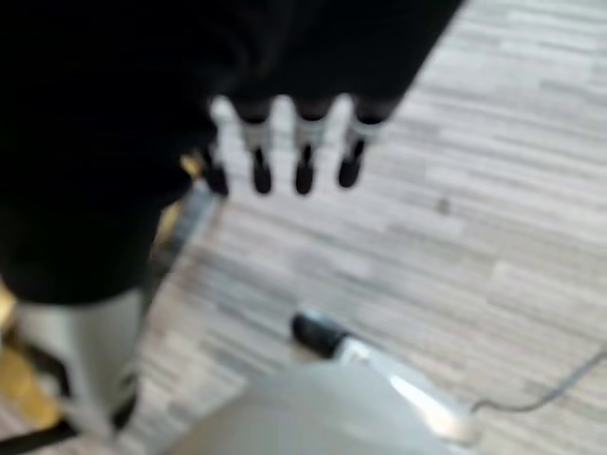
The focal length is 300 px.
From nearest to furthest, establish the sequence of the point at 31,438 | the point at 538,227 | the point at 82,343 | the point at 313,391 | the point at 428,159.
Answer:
the point at 82,343 → the point at 313,391 → the point at 31,438 → the point at 538,227 → the point at 428,159

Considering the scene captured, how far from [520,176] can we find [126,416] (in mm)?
669

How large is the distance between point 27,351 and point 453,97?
2.457 feet

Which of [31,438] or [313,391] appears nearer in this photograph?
[313,391]

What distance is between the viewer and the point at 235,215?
24.44 inches

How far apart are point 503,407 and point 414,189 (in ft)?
1.231

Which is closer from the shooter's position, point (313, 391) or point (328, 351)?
point (313, 391)

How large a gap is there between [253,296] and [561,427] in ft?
1.653

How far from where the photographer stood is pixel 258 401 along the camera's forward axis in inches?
4.08

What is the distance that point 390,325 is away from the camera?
19.75 inches

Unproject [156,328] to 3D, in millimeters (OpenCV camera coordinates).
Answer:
(-257, 166, 573)

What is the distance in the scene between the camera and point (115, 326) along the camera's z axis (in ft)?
0.211

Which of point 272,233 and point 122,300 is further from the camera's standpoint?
point 272,233

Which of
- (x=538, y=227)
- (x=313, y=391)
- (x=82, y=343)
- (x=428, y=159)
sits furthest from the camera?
(x=428, y=159)

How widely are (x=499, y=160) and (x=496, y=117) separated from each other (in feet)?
0.322

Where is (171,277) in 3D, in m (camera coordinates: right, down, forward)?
(-0.241, 0.071, 0.602)

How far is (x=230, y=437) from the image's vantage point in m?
0.086

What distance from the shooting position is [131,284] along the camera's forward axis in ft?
0.205

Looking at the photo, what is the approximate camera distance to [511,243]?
0.507 meters

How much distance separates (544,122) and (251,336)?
26.67 inches

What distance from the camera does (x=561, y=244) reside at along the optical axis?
0.493 m

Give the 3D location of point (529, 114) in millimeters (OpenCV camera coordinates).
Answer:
(459, -246, 574)

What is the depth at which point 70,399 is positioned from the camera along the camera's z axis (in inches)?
2.63
